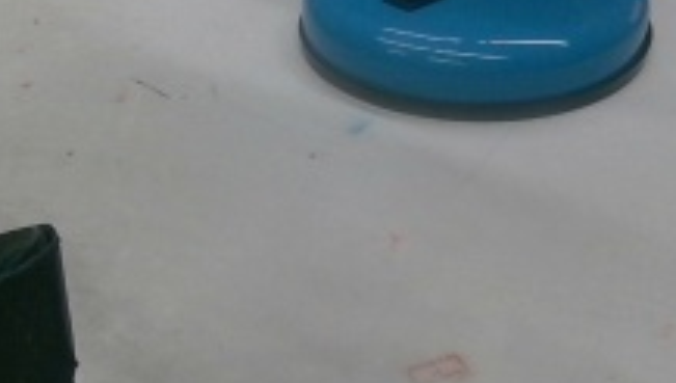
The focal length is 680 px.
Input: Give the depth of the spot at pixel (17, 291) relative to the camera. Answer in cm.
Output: approx. 7.5 cm
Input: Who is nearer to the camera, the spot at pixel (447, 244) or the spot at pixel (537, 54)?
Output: the spot at pixel (447, 244)
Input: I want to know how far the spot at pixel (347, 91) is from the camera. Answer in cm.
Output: approx. 25.9 cm
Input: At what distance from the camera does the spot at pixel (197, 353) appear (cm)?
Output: approx. 16.5 cm
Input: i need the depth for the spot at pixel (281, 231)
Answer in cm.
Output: approx. 19.8 cm
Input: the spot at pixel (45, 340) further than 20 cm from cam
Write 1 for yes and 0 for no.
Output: 0
